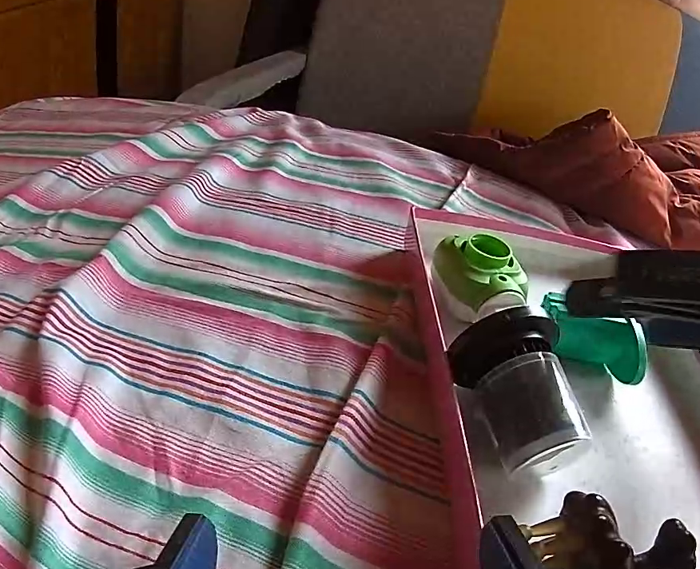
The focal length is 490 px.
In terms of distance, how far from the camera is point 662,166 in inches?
24.74

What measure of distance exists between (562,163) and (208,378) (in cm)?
40.0

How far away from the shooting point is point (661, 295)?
0.159m

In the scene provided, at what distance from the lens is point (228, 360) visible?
245 mm

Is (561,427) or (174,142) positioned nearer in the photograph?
(561,427)

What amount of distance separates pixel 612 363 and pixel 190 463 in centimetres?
23.8

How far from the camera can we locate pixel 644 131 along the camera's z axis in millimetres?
868

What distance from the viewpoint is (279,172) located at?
42.7 centimetres

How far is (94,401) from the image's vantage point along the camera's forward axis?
20.3cm

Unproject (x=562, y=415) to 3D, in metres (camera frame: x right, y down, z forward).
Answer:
(0.090, 0.051, 0.187)

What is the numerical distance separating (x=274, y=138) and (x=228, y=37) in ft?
3.324

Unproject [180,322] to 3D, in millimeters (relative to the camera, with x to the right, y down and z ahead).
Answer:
(-95, 19, 266)

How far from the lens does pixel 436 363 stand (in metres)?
0.230

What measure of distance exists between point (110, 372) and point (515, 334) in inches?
7.66

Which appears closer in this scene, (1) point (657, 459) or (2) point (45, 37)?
(1) point (657, 459)

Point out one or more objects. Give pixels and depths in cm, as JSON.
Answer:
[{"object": "pink tray", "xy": [443, 387], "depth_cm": 21.6}, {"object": "black lid", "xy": [501, 344], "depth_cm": 20.6}]

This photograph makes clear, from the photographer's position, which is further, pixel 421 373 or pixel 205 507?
pixel 421 373

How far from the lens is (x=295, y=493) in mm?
185
